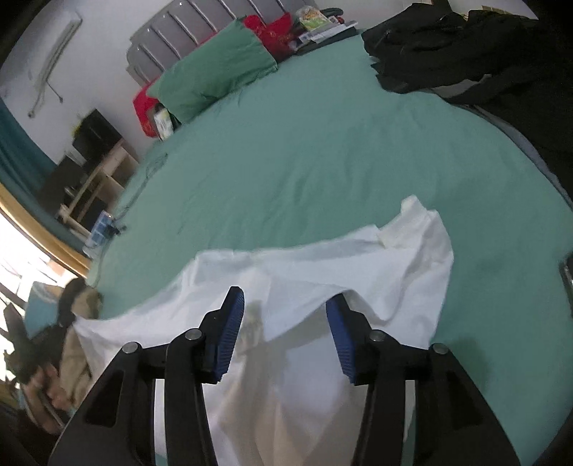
From the lens, the spot at (246, 53) is about 70.9 cm away.
From the white garment at (351, 272) to the green bed at (322, 143) it is 19.5 cm.
In the real scene, the spot at (285, 215) and the spot at (246, 53) are separated by 93.8 cm, point to point.
The camera sees the green bed at (322, 143) at a depth of 27.0 cm.
Looking through the camera, the white garment at (351, 272) is about 14.2 cm away.
Looking at the spot at (442, 142) and the spot at (429, 341), the one further back is the spot at (442, 142).
